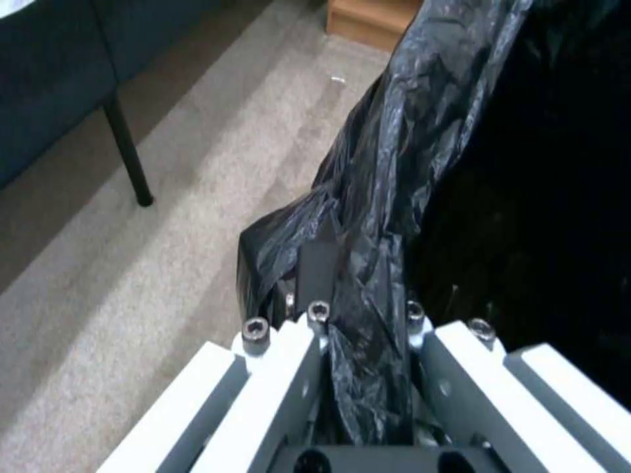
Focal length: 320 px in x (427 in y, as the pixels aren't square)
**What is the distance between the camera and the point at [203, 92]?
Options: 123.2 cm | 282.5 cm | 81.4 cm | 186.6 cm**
81.4 cm

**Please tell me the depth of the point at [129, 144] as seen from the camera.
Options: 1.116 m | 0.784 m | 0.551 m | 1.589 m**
0.551 m

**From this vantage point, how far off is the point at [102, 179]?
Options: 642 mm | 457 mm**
642 mm

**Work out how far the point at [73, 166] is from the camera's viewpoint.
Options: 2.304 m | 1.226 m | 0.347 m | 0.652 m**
0.652 m

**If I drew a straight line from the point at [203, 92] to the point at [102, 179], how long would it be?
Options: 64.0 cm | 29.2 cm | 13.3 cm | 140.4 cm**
29.2 cm

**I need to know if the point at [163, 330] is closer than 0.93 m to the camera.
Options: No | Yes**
Yes

